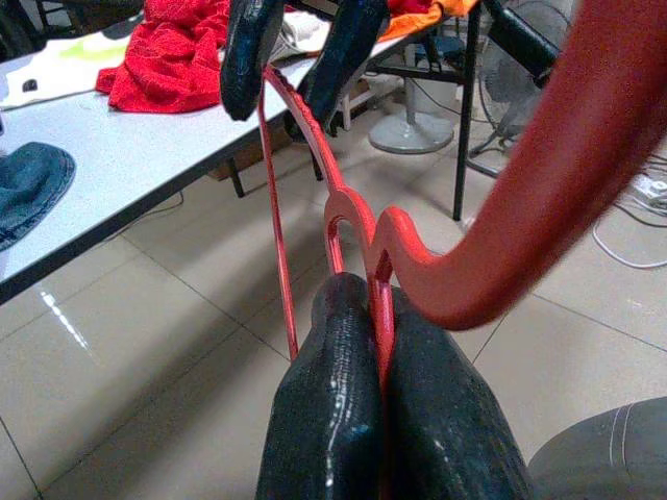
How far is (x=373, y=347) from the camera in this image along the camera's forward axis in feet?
0.222

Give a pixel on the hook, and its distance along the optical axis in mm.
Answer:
(520, 176), 56 mm

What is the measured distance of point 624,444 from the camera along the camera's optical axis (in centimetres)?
33.7

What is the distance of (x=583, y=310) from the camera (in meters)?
1.079

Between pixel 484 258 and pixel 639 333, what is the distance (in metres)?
1.213

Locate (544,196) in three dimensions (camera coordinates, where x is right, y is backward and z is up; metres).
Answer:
(0.027, -0.054, 0.007)

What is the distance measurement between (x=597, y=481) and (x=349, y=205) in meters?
0.403

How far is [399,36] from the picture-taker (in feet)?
2.206

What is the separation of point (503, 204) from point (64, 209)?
0.406 m

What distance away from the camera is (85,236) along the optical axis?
0.338 meters

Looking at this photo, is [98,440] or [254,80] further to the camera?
[98,440]

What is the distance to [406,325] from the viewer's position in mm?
70

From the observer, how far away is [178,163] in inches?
16.10

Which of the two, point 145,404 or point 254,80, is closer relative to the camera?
point 254,80

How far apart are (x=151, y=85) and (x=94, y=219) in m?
0.259

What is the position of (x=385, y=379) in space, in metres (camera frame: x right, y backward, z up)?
(0.007, -0.068, -0.021)

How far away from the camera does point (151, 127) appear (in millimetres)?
484

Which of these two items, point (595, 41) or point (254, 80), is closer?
point (595, 41)
